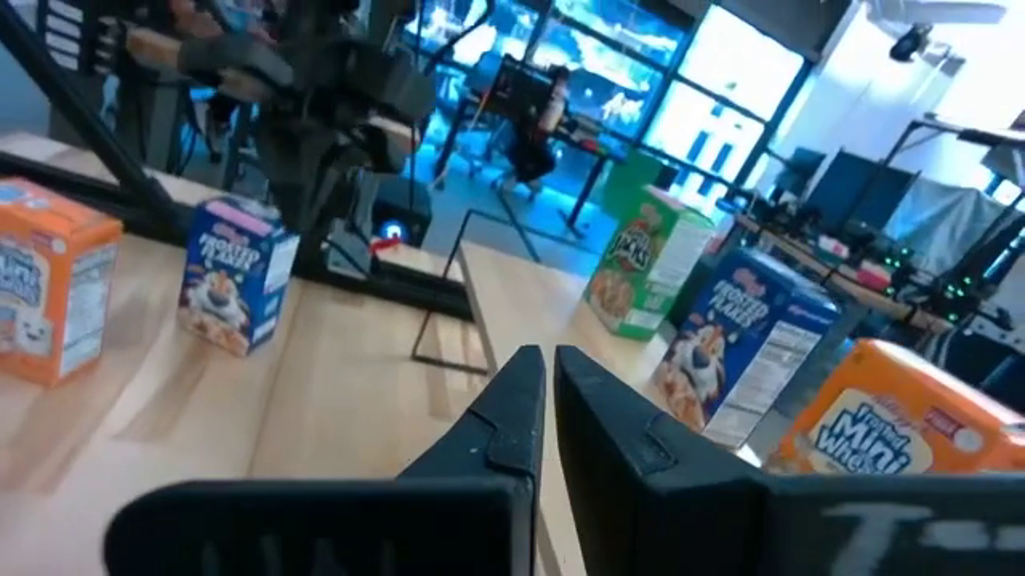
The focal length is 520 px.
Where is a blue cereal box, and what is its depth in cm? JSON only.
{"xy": [244, 248], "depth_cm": 42.4}
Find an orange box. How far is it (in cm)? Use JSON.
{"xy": [58, 237], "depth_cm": 31.9}
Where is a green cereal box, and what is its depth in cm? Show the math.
Location: (663, 234)
Endpoints: (608, 327), (679, 204)
Apparent size = sqrt((679 - 608)**2 + (327 - 204)**2) = 142 px
Physical size ~ 12.3 cm
Depth = focal length * physical size / apparent size = 520 * 12.3 / 142 = 45.0 cm
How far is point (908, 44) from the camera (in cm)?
392.6
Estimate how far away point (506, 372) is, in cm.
9.1
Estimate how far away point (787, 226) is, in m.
3.724
